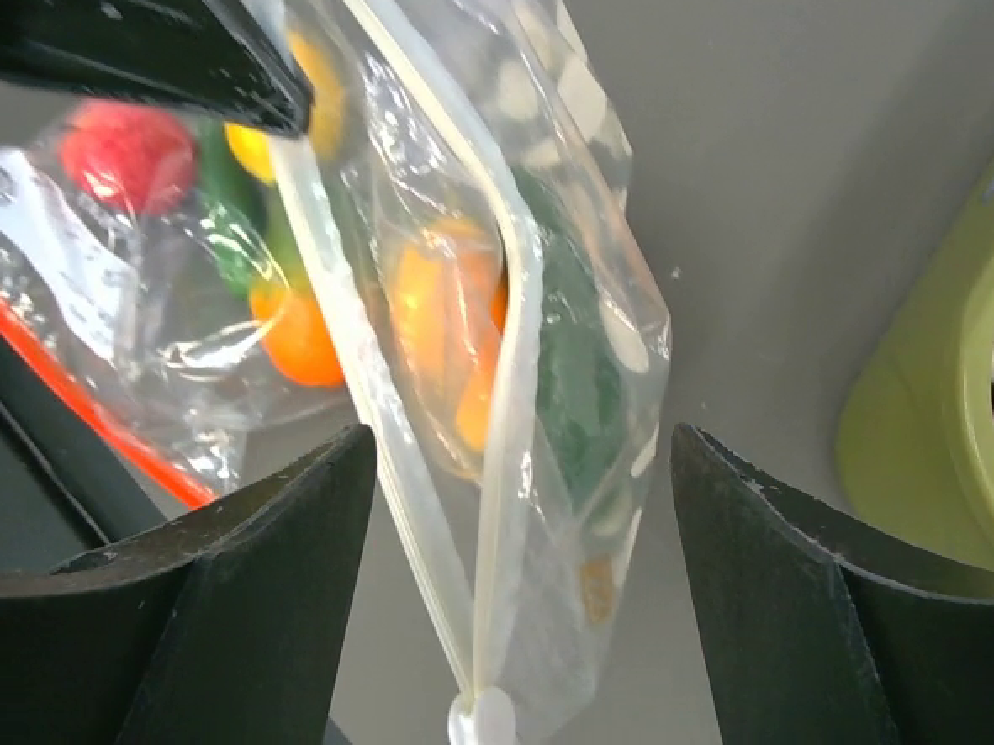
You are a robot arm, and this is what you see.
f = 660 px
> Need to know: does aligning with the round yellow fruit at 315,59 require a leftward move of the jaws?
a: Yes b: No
a
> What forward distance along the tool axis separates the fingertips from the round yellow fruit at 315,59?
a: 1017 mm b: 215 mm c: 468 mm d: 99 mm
d
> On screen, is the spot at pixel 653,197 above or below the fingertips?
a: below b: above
b
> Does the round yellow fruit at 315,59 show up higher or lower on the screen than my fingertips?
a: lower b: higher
b
